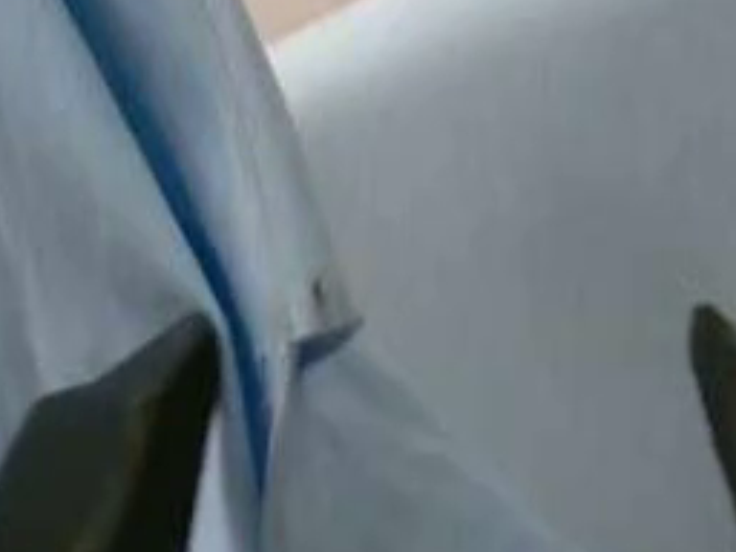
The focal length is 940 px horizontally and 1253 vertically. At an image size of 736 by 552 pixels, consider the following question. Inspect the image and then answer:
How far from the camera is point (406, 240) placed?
1.944ft

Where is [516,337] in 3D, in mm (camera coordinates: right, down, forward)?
(91, 30, 576)

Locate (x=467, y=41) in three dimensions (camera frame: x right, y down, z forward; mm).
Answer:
(58, -101, 559)

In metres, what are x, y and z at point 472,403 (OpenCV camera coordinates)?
(0.067, 0.062, 0.590)

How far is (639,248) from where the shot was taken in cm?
52.6

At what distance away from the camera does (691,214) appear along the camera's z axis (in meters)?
0.510

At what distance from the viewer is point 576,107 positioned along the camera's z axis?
528mm

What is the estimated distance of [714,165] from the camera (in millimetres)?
499

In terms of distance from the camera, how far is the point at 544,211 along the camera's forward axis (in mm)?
547

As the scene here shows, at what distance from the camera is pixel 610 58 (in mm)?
516

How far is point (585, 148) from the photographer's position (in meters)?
0.530

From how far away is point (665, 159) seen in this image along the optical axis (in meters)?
0.510
